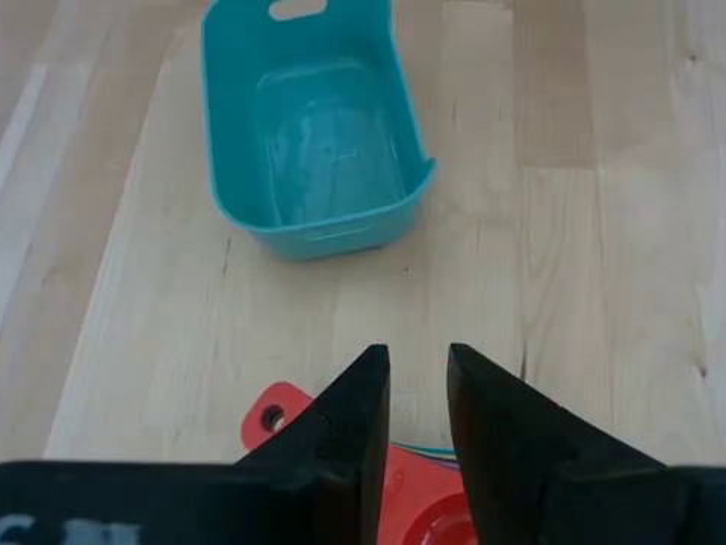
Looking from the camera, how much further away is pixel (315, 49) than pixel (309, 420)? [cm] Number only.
24.1
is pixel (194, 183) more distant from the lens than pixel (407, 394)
Yes.
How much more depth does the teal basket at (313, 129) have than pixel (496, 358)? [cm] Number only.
5.7
